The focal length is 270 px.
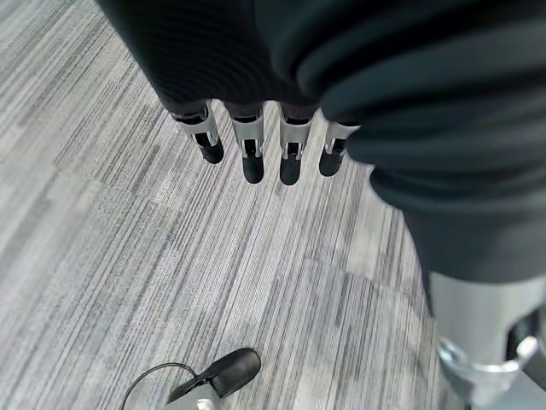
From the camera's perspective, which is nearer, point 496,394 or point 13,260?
point 496,394

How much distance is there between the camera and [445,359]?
8.1cm

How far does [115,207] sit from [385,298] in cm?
67.1

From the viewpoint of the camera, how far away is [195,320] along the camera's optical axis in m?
0.562

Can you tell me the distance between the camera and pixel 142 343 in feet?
1.734

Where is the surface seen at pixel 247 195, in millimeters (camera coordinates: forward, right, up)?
(662, -78, 64)

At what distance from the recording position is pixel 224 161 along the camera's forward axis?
2.201ft

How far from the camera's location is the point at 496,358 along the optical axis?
6.5 centimetres

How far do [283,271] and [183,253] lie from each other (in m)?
0.231

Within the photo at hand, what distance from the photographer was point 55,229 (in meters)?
0.543

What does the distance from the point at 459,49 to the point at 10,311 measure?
0.722 meters

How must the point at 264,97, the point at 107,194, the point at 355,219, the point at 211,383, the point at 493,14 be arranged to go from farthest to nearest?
the point at 355,219, the point at 107,194, the point at 211,383, the point at 264,97, the point at 493,14

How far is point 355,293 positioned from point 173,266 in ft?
1.420

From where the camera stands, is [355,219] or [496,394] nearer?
[496,394]

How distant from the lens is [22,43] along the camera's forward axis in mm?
615

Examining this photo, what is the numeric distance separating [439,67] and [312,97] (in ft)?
0.099

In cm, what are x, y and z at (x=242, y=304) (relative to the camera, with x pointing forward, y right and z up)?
(59.1, -8.1, -18.6)

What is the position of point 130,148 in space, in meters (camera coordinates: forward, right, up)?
(0.619, -0.344, 0.169)

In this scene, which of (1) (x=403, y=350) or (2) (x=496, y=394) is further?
(1) (x=403, y=350)

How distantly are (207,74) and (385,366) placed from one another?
28.76 inches

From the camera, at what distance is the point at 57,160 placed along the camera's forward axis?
57.5 cm

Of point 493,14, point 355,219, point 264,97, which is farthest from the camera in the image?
point 355,219

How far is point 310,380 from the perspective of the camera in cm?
58.5
